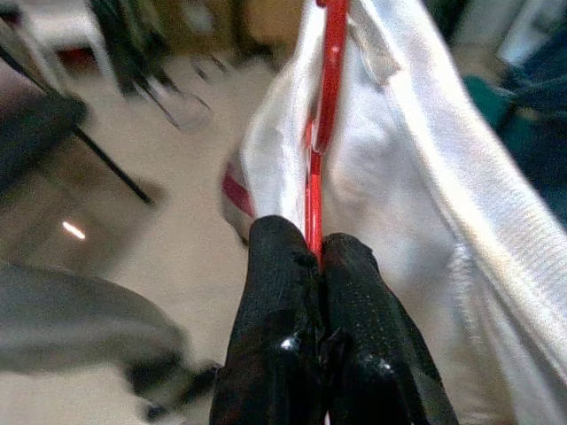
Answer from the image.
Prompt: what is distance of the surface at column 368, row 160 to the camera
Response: 4.7 inches

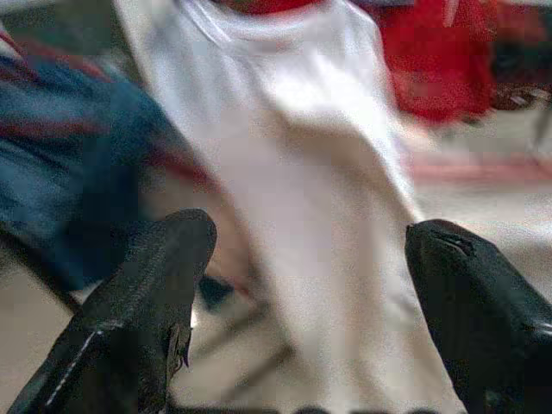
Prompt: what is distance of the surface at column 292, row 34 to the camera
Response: 20.1 inches

